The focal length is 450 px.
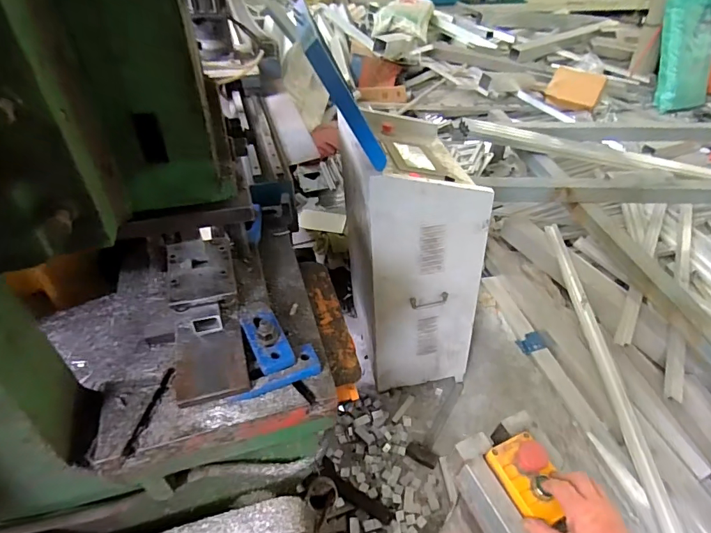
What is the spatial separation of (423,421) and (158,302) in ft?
3.338

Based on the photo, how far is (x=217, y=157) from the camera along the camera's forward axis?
1.885 feet

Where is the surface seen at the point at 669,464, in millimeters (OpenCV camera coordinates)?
(982, 620, 1324)

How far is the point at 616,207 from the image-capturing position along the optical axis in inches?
83.21

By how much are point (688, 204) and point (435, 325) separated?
5.196ft

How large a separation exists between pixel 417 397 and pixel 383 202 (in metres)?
0.812

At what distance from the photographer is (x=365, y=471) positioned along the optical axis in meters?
1.374

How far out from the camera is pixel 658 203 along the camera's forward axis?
6.688 ft

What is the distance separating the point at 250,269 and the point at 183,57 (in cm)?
42.7

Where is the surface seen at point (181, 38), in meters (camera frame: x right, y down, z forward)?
(-0.176, -0.232, 0.476)

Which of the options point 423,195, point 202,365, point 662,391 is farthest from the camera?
point 662,391

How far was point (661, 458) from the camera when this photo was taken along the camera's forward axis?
1340 millimetres

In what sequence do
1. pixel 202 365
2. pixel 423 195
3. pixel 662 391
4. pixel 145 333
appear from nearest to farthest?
pixel 202 365 < pixel 145 333 < pixel 423 195 < pixel 662 391

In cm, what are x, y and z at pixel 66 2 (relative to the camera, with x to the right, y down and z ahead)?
(-26.1, -24.0, 43.3)

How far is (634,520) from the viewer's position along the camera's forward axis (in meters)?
1.256

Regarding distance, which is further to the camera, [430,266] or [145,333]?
[430,266]

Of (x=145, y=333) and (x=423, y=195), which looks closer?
(x=145, y=333)

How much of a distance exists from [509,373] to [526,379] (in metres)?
0.063

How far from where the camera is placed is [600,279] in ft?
5.529

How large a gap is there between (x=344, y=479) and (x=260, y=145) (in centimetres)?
98.4

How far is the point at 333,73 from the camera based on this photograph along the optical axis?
0.895 meters

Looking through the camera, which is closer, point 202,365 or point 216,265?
point 202,365

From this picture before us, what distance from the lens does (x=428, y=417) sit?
1.518 metres
